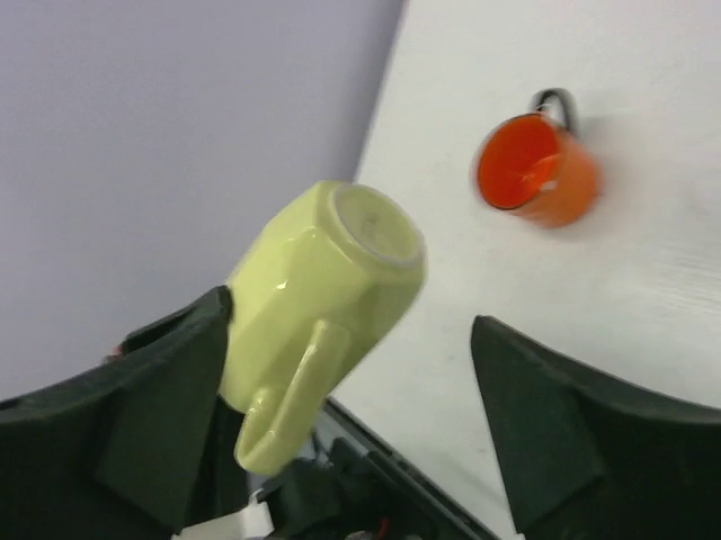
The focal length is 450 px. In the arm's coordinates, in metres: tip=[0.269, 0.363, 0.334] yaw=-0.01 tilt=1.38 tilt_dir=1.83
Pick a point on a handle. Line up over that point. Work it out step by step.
Handle: at (278, 421)
Going straight down, the gripper lands at: (697, 388)
Gap right in the image ≈ -0.045 m
Gap up in the image ≈ -0.030 m
Image right, in the arm's axes = (cos(yaw), sin(yaw)) = (cos(-0.01), sin(-0.01)) = (1.000, -0.010)
Image up, in the arm's axes = (-sin(yaw), cos(yaw)) = (0.010, 1.000)
Move = gap right · image right + gap up · image up = -0.045 · (1.000, -0.010) + (-0.030) · (0.010, 1.000) = (-0.045, -0.030) m
Target = tip + move = (0.269, 0.363) + (-0.045, -0.030) = (0.224, 0.333) m
Length of the move = √((-0.045)² + (-0.030)²) = 0.054 m
Already lined up (within 0.02 m)? 0.054 ≥ 0.02, so no
